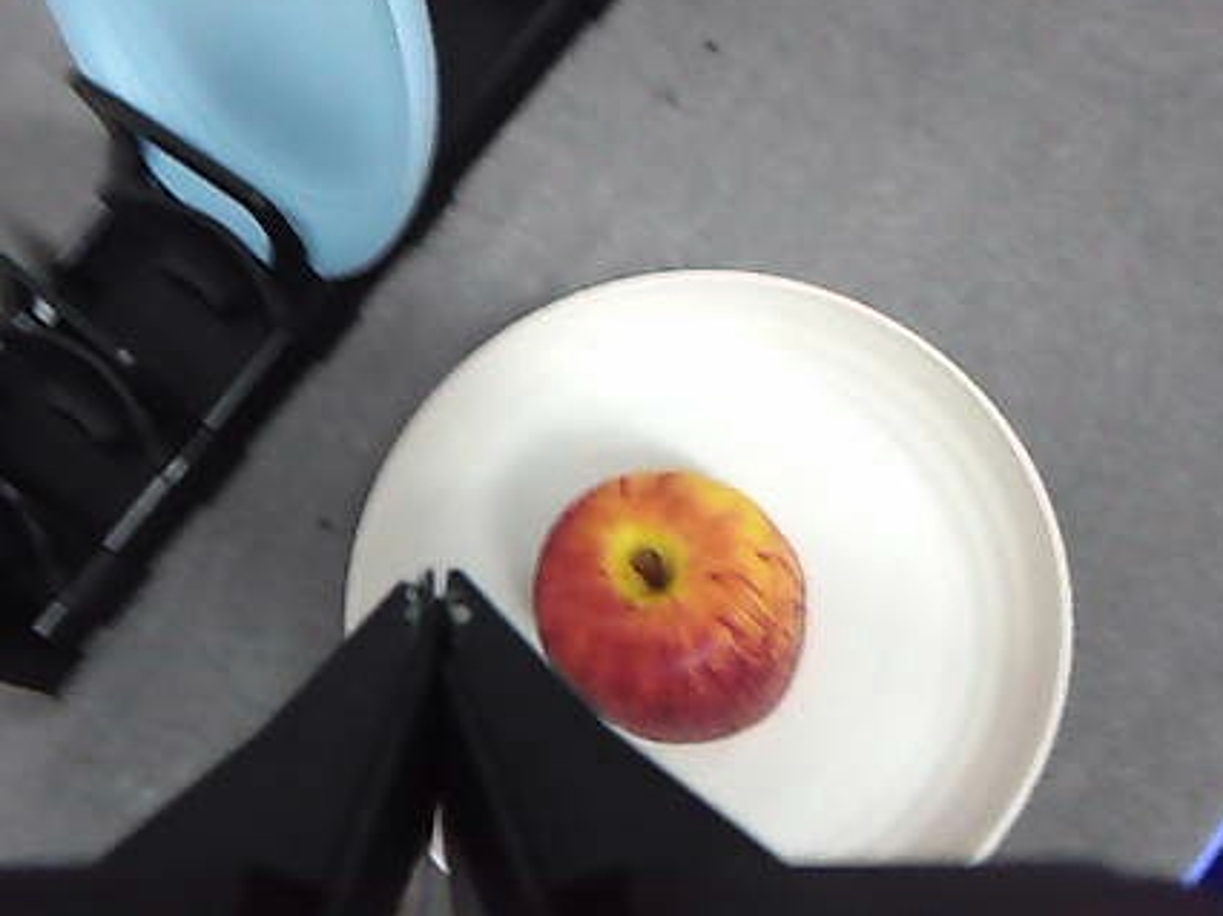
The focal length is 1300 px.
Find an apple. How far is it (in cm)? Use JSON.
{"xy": [664, 578], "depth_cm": 33.2}
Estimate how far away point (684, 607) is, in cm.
32.3
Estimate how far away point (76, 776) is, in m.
0.436
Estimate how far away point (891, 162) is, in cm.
42.8
